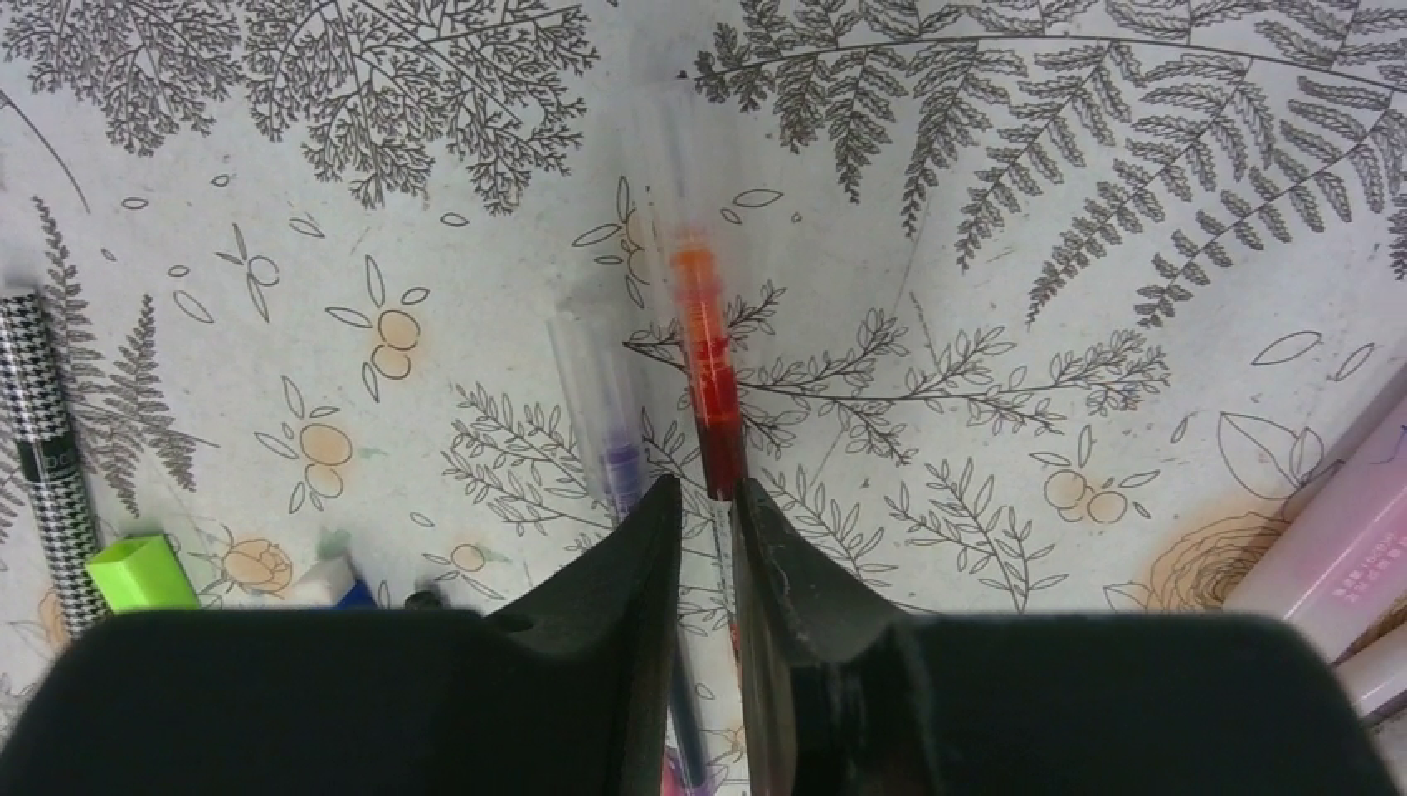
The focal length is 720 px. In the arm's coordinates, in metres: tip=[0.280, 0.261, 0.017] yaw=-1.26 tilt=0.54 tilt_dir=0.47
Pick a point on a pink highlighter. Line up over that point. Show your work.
Pink highlighter: pixel (1326, 581)
Where the gripper would land: (710, 476)
Gap right in the picture ≈ 0.127 m
Gap up in the picture ≈ -0.016 m
Picture right, in the arm's axes = (cos(yaw), sin(yaw)) = (cos(-1.26), sin(-1.26)) = (0.306, -0.952)
Picture up, in the arm's axes = (-sin(yaw), cos(yaw)) = (0.952, 0.306)
Move = gap right × picture right + gap up × picture up = 0.127 × (0.306, -0.952) + (-0.016) × (0.952, 0.306) = (0.024, -0.126) m
Goal = tip + move = (0.280, 0.261) + (0.024, -0.126) = (0.304, 0.135) m
Length of the move = √(0.024² + (-0.126)²) = 0.128 m
Lined up already (within 0.02 m)? 0.128 ≥ 0.02, so no
